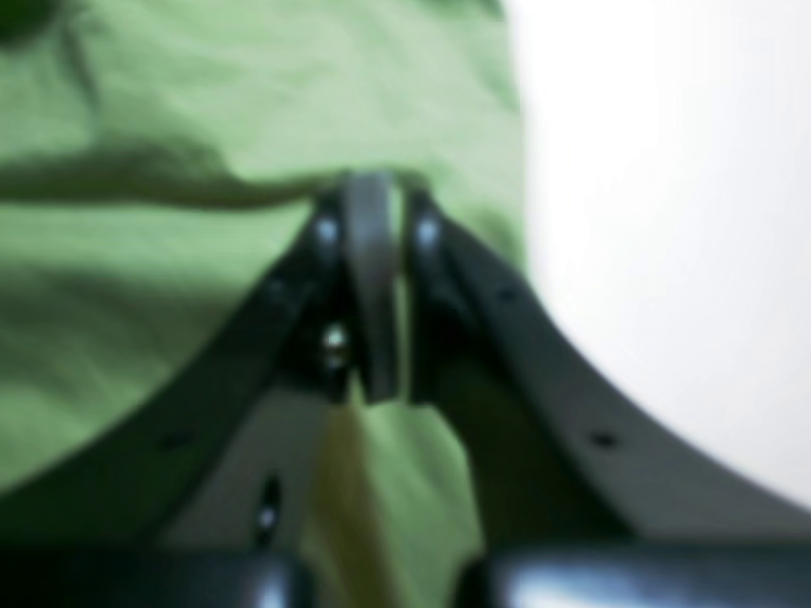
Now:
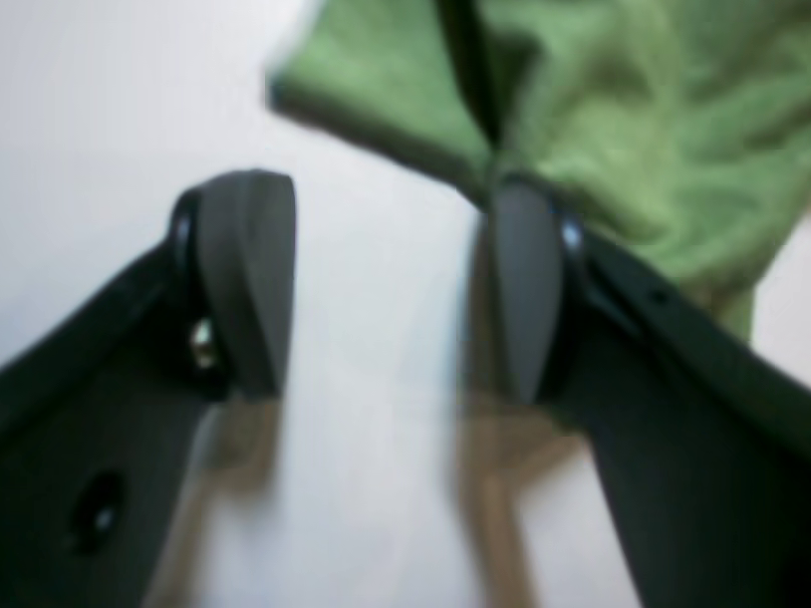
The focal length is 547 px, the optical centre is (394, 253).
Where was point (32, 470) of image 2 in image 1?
on the gripper
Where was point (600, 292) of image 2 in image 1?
on the gripper
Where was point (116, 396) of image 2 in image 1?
on the gripper
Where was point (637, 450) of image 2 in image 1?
on the gripper
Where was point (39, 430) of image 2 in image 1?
on the gripper
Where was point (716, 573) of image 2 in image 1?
on the gripper
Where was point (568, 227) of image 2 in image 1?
on the gripper
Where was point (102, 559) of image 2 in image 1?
on the gripper
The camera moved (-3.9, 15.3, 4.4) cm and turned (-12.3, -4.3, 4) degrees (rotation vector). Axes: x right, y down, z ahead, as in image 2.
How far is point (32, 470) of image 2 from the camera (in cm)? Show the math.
Match in image 1: it moves with the camera, so can't triangulate
Depth by eye ≈ 5.6 cm
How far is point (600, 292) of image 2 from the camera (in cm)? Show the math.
Match in image 1: it moves with the camera, so can't triangulate
Depth by eye ≈ 8.0 cm
